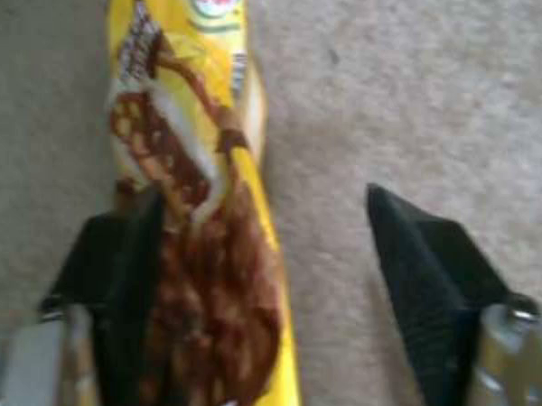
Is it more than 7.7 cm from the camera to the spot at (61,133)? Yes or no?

Yes

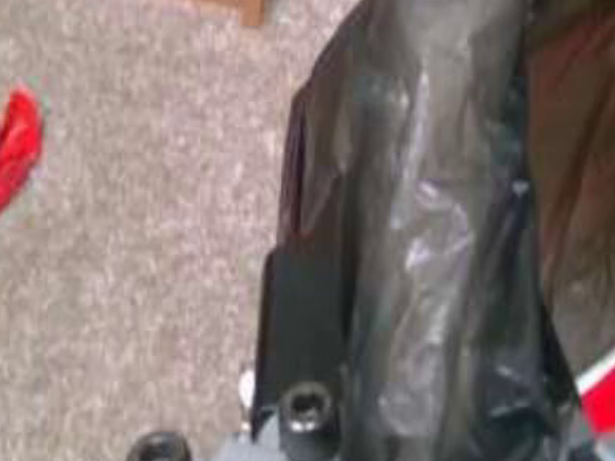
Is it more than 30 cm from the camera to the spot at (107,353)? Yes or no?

Yes

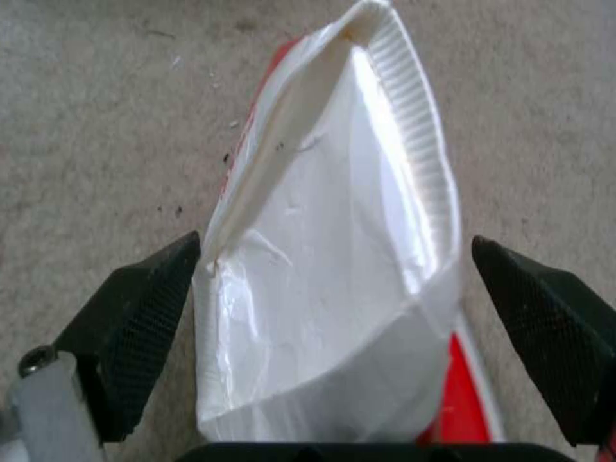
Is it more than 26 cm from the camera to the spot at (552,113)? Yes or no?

No

